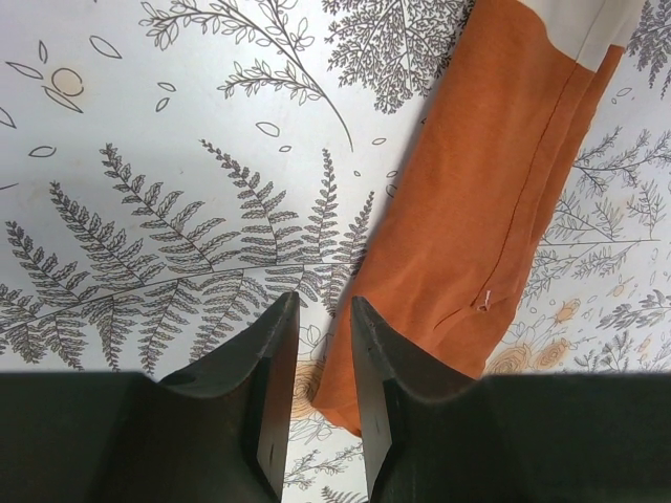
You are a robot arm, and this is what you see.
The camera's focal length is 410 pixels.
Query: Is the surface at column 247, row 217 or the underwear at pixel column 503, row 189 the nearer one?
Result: the surface at column 247, row 217
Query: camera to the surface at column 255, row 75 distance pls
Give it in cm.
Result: around 13.0 cm
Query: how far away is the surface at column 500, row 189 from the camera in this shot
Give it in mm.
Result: around 181 mm
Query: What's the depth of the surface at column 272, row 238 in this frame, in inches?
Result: around 6.3 in
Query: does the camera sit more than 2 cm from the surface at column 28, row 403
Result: yes
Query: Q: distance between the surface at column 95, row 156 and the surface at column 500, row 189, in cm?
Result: around 15.7 cm
